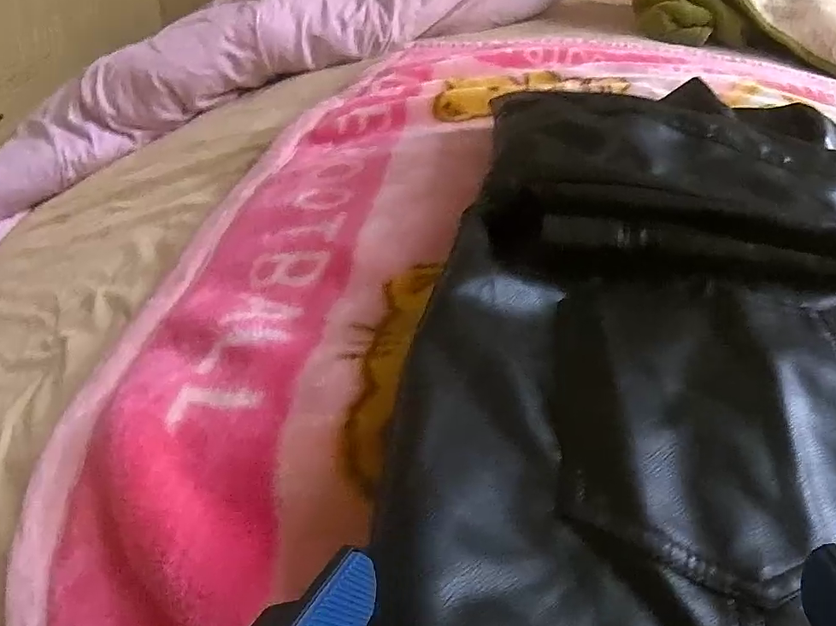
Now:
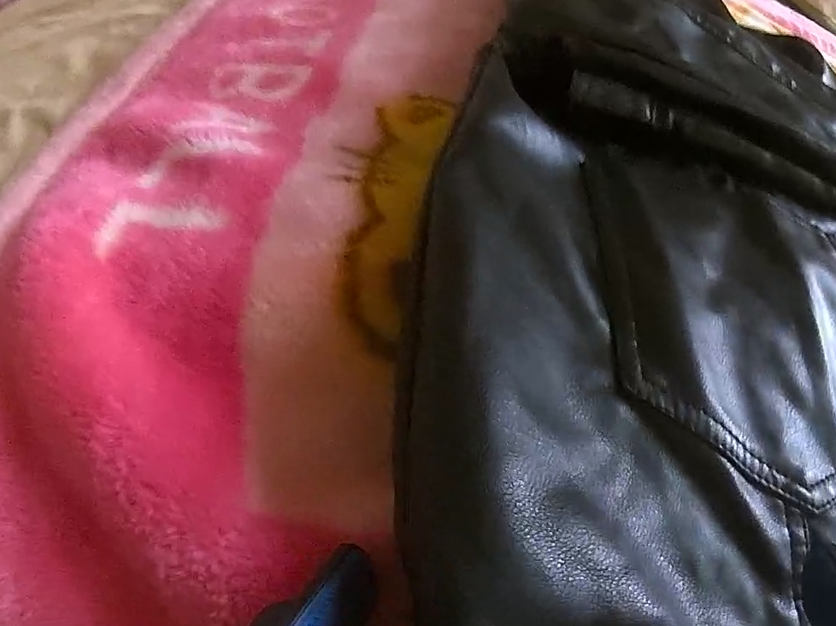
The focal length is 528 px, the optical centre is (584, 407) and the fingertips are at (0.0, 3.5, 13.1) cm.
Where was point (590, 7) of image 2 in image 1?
[556, 147]
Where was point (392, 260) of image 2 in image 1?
[381, 423]
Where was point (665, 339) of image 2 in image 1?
[610, 462]
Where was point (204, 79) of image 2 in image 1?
[245, 271]
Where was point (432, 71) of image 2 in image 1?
[432, 237]
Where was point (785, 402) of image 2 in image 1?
[743, 502]
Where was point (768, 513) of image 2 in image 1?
[715, 613]
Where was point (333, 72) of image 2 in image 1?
[348, 253]
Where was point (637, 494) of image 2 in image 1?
[569, 602]
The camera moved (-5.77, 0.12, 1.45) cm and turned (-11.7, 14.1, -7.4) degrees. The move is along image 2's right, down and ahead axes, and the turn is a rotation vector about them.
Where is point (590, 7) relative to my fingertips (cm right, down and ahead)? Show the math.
Match in image 1: (556, 147)
Lens distortion: noticeable, but triangulation still works here
With the camera's turn undone = (556, 147) rotated by (11.7, -14.1, 7.4) degrees = (456, -30)
Shift in x = 456 − 590 = -134 px
Pixels from centre = 456 − 584 = -128 px
Depth = (focal length × move right − pixels from centre × move ahead) / shift = (528 × (-5.77) − (-128) × 1.45) / (-134) = (-3046.56 − (-185.6)) / (-134) = -2860.96 / (-134) = 21.4 cm
Right of the camera ≈ 0.3 cm
Down from the camera ≈ -20.7 cm
From the fingertips = (right, down, depth) − fingertips = (0.3, -20.7, 21.4) − (0.0, 3.5, 13.1) = (0.3, -24.2, 8.3) cm
Between the fingers? no
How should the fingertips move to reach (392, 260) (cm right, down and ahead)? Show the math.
Match in image 1: (381, 423)
Lens distortion: noticeable, but triangulation still works here
With the camera's turn undone = (381, 423) rotated by (11.7, -14.1, 7.4) degrees = (213, 268)
Shift in x = 213 − 392 = -179 px
Pixels from centre = 213 − 584 = -371 px
Depth = (focal length × move right − pixels from centre × move ahead) / shift = (528 × (-5.77) − (-371) × 1.45) / (-179) = (-3046.56 − (-537.95)) / (-179) = -2508.61 / (-179) = 14.0 cm
Right of the camera ≈ -5.5 cm
Down from the camera ≈ -4.2 cm
From the fingertips = (right, down, depth) − fingertips = (-5.5, -4.2, 14.0) − (0.0, 3.5, 13.1) = (-5.5, -7.7, 0.9) cm
Between the fingers? no
